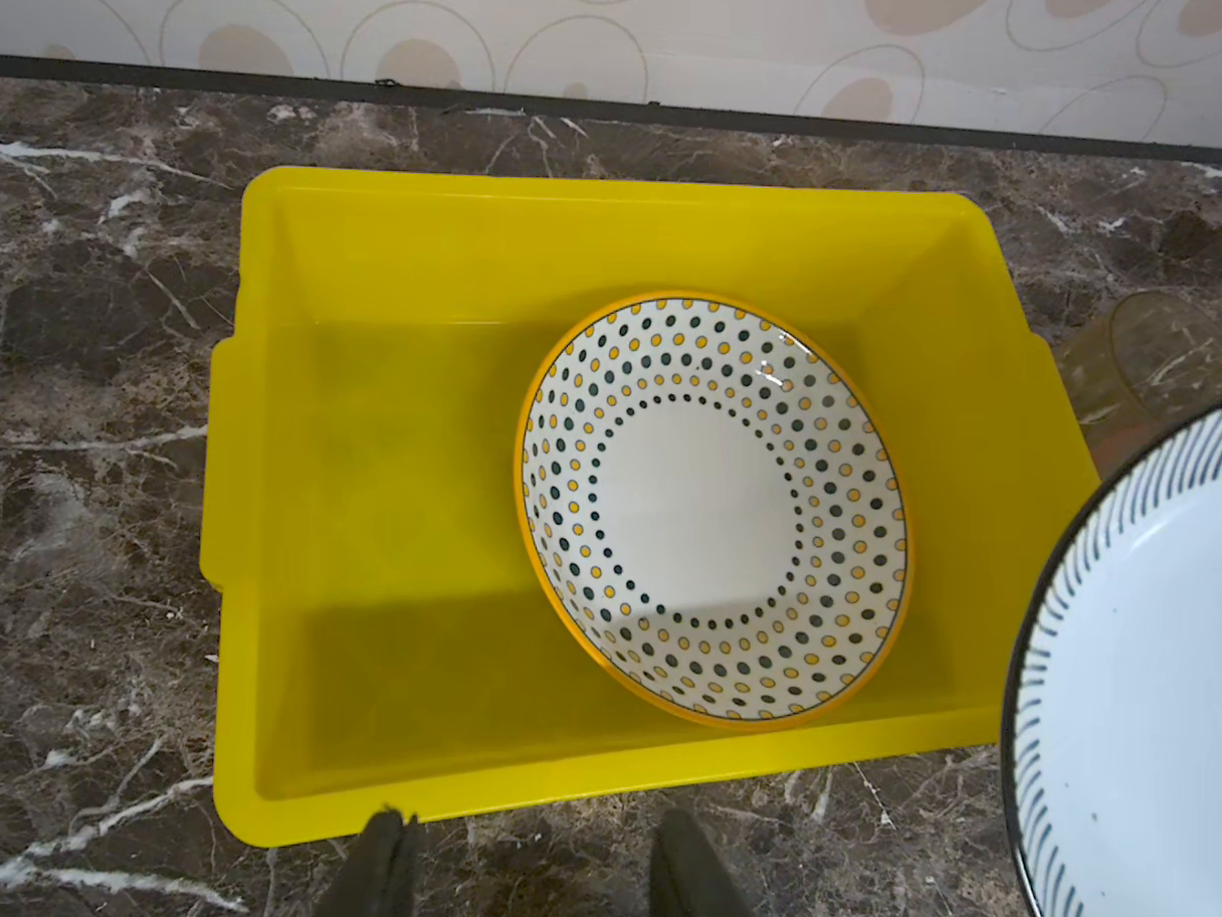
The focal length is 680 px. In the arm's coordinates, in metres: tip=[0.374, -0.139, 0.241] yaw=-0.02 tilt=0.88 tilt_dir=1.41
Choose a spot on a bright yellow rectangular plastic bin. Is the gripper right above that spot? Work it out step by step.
Bright yellow rectangular plastic bin: pixel (618, 263)
Spot straight below the gripper: (455, 817)
Offset right in the image ≈ 0.079 m
Offset up in the image ≈ 0.240 m
Image right, in the arm's axes = (cos(yaw), sin(yaw)) = (cos(-0.02), sin(-0.02)) = (1.000, -0.020)
Image up, in the arm's axes = (-sin(yaw), cos(yaw)) = (0.020, 1.000)
Move = offset right × image right + offset up × image up = 0.079 × (1.000, -0.020) + 0.240 × (0.020, 1.000) = (0.084, 0.238) m
Goal = tip + move = (0.374, -0.139) + (0.084, 0.238) = (0.458, 0.099) m
Length of the move = √(0.084² + 0.238²) = 0.252 m
Lined up (within 0.02 m)? 0.252 ≥ 0.02, so no
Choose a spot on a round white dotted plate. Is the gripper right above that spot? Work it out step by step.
Round white dotted plate: pixel (713, 513)
Spot straight below the gripper: (455, 817)
Offset right in the image ≈ 0.131 m
Offset up in the image ≈ 0.127 m
Image right, in the arm's axes = (cos(yaw), sin(yaw)) = (cos(-0.02), sin(-0.02)) = (1.000, -0.020)
Image up, in the arm's axes = (-sin(yaw), cos(yaw)) = (0.020, 1.000)
Move = offset right × image right + offset up × image up = 0.131 × (1.000, -0.020) + 0.127 × (0.020, 1.000) = (0.134, 0.124) m
Goal = tip + move = (0.374, -0.139) + (0.134, 0.124) = (0.508, -0.015) m
Length of the move = √(0.134² + 0.124²) = 0.183 m
Lined up (within 0.02 m)? 0.183 ≥ 0.02, so no
